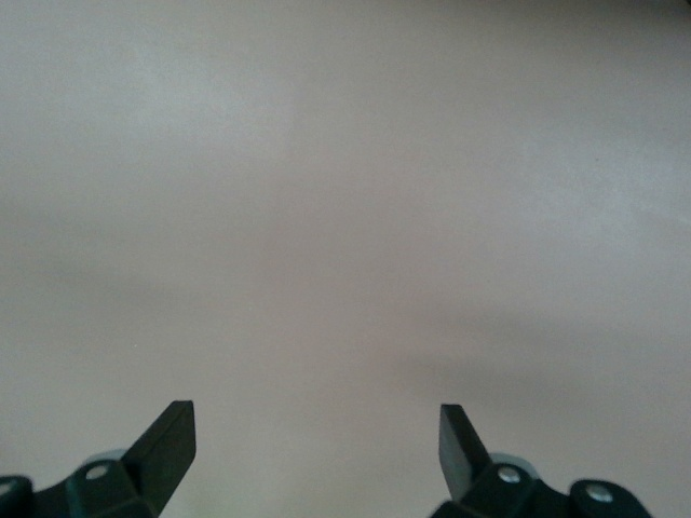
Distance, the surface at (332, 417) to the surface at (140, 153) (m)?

Around 0.43 meters, point to point.

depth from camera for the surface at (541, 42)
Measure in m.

Estimated at 0.49 meters.

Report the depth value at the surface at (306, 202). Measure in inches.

Somewhere near 21 inches.

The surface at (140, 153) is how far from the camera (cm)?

Estimated at 53 centimeters.

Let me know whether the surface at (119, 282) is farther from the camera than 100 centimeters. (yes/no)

no

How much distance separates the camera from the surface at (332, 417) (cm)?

Maybe 58 centimeters.

